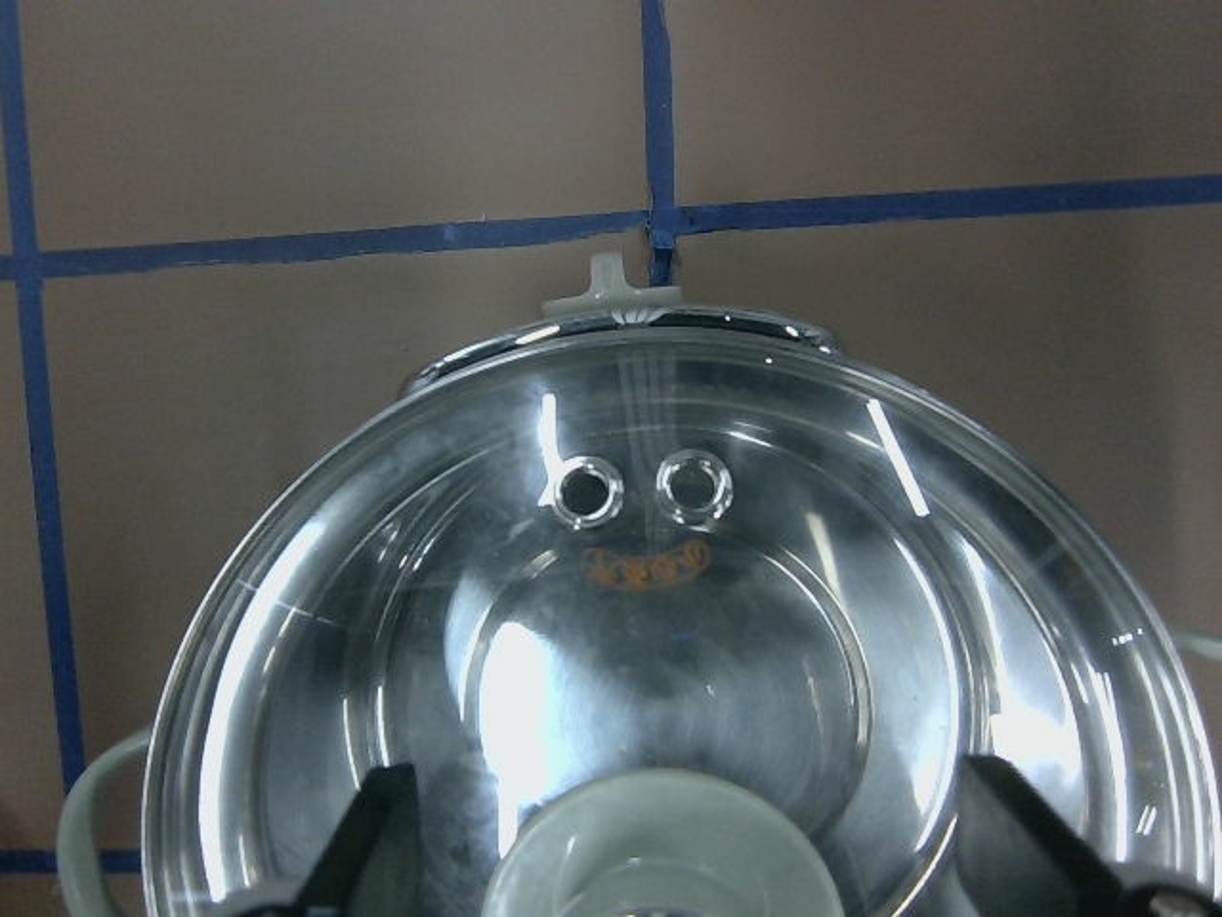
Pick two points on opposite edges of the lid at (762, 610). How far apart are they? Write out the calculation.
Actual span ≈ 21.3 cm
Endpoints: (200, 613), (1151, 609)
Span in pixels = √((1151 − 200)² + (613 − 609)²) = 951 px
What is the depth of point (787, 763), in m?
0.292
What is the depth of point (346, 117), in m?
0.327
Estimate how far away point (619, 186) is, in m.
0.323
